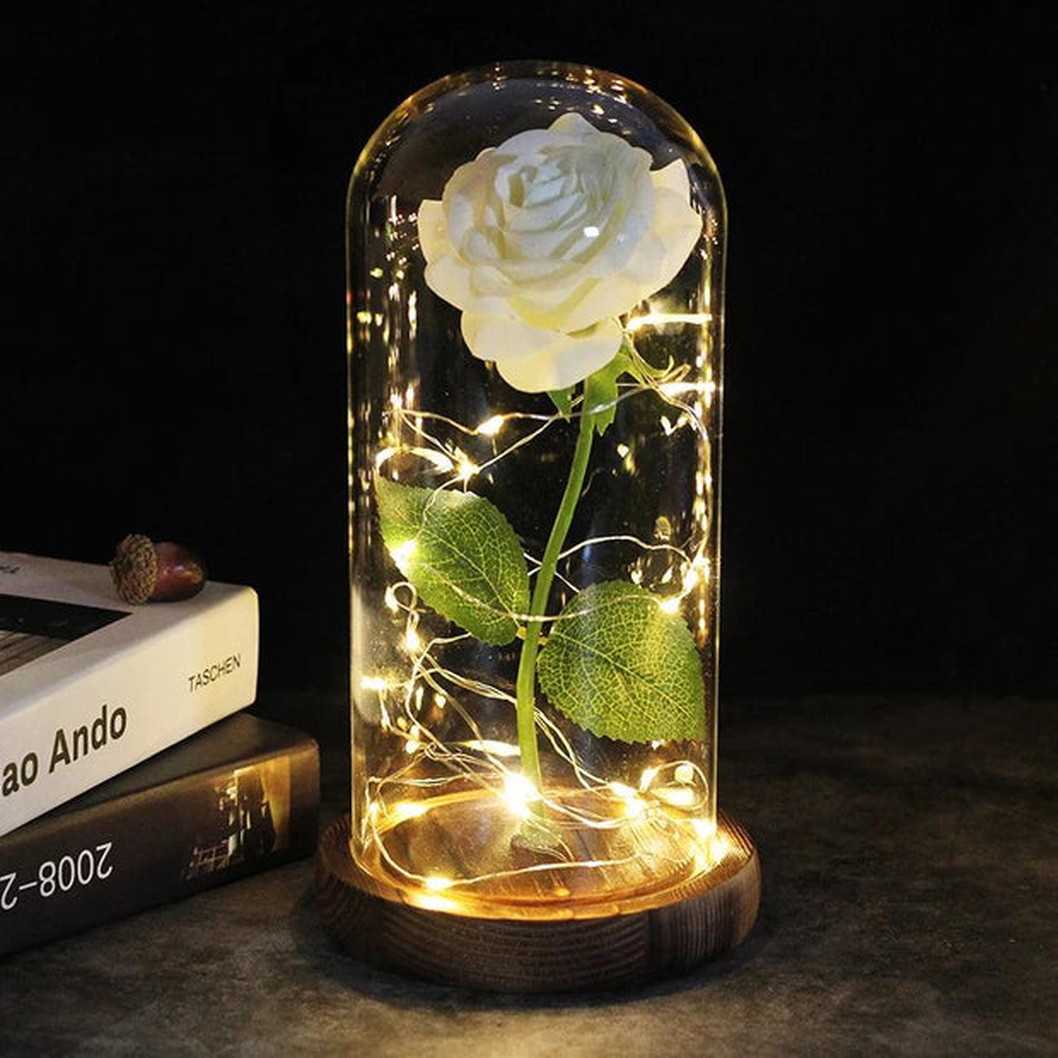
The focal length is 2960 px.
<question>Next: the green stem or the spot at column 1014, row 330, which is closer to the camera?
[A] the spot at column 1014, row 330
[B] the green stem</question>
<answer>B</answer>
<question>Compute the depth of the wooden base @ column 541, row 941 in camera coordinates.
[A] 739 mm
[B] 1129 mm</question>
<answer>A</answer>
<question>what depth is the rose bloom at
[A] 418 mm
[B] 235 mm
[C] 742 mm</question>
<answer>C</answer>
